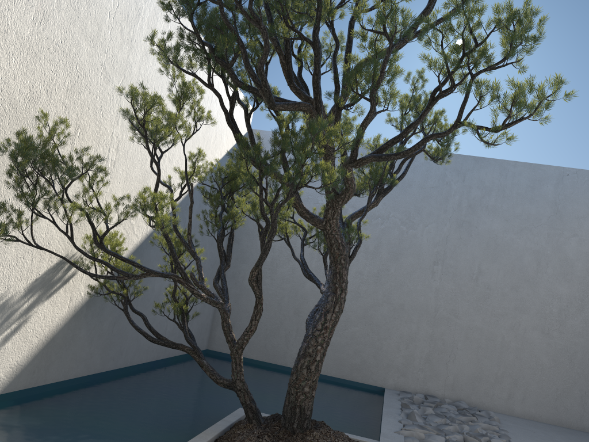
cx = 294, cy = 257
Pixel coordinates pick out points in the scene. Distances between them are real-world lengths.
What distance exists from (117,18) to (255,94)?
1495 millimetres

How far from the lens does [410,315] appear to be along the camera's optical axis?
18.8 feet

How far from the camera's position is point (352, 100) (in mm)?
2382

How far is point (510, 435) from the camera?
438cm

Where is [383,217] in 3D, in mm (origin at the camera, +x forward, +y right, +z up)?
(5888, 1035, 464)

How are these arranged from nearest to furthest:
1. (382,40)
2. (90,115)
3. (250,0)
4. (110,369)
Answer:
(250,0)
(382,40)
(90,115)
(110,369)

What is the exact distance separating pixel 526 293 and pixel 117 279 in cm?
448

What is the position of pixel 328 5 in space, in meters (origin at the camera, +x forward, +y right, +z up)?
(2.57, 0.17, 1.27)

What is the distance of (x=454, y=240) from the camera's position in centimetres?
571

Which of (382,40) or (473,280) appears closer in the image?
(382,40)

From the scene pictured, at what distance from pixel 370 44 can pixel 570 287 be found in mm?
4361

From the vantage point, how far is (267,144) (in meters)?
6.24

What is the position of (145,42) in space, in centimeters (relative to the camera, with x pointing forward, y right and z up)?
(373, -110, 158)

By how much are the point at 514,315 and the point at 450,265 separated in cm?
86

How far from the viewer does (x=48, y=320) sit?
3205mm

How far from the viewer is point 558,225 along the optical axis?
5.52 m

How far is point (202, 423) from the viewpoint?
128 inches

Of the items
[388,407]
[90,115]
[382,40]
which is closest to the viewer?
[382,40]

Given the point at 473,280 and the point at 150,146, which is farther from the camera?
the point at 473,280

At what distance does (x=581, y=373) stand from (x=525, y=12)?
4.47 meters

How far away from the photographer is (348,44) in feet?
8.98

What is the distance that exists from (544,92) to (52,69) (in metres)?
2.54

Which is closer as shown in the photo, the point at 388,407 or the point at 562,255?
the point at 388,407
